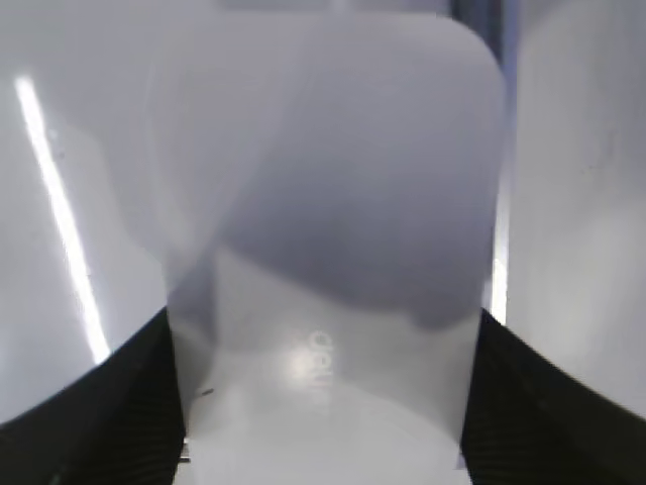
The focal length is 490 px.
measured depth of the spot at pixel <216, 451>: 10.8 cm
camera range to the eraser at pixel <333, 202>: 8.8 cm
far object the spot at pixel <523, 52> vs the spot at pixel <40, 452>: the spot at pixel <523, 52>
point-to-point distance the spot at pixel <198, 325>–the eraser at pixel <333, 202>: 3.6 cm
